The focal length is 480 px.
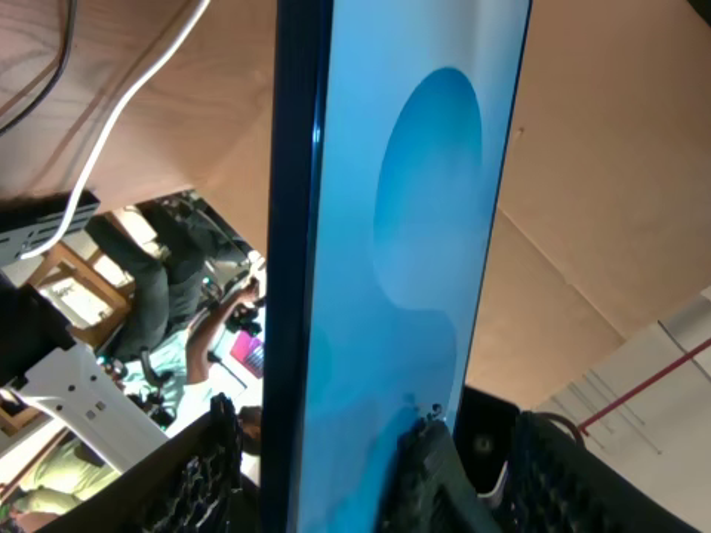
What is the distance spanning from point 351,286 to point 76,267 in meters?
2.15

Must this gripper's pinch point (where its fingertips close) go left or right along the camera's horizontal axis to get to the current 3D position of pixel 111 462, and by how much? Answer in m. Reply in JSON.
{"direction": "left", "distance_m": 0.221}

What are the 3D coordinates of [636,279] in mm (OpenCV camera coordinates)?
(497, 22, 825)

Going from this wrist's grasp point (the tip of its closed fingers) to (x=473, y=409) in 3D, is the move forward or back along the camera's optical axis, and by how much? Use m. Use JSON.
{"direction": "forward", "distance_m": 0.112}

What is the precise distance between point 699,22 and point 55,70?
0.86 m

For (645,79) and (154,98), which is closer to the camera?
(154,98)

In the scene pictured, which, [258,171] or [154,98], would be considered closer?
[154,98]

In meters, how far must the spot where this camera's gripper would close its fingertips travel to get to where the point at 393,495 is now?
0.02

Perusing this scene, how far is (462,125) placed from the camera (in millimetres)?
98

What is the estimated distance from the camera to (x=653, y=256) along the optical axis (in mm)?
807

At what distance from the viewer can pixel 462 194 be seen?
0.352ft

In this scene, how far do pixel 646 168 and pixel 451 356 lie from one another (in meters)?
0.82

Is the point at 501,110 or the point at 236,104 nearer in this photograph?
the point at 501,110

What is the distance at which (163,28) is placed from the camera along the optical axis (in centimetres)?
49.2

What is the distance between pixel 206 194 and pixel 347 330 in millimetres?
1011

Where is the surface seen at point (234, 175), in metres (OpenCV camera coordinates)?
(-0.246, -0.186, 0.996)

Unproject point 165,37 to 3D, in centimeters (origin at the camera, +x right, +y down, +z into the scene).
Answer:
(-19.8, -23.8, 50.6)

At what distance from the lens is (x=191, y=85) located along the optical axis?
63.2 cm

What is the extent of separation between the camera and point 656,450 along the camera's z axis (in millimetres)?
2608

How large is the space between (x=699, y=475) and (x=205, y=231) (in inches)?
108.76

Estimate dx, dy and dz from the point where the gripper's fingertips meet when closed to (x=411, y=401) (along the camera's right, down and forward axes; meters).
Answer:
(0.009, -0.004, 0.012)

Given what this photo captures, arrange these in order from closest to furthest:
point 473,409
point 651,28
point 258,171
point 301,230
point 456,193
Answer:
1. point 301,230
2. point 456,193
3. point 473,409
4. point 651,28
5. point 258,171

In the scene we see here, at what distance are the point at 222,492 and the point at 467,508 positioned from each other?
7.3cm

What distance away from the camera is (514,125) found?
2.691 feet

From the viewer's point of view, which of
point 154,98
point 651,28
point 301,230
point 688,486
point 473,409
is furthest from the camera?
point 688,486

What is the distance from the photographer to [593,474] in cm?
6.6

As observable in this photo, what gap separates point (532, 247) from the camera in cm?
86.2
